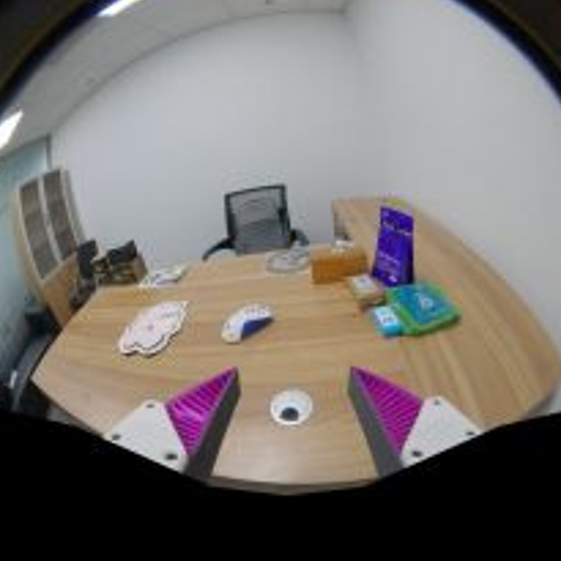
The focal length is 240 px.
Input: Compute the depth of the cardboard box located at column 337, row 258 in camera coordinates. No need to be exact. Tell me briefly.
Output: Looks like 0.5 m.
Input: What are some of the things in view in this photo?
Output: A wooden desk, an office chair, a tall cabinet, a purple package, a green packet, small boxes and a flat pale pink mat are in view.
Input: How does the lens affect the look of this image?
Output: It is a wide fisheye view with curved lines and dark edges, and fine details look soft.
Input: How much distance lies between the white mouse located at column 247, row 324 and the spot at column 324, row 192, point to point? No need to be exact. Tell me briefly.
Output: Approximately 1.6 m.
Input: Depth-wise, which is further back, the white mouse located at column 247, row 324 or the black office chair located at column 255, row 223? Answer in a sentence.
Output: It's the black office chair.
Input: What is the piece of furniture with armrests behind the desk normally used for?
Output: It is normally used for sitting on while working at a desk.
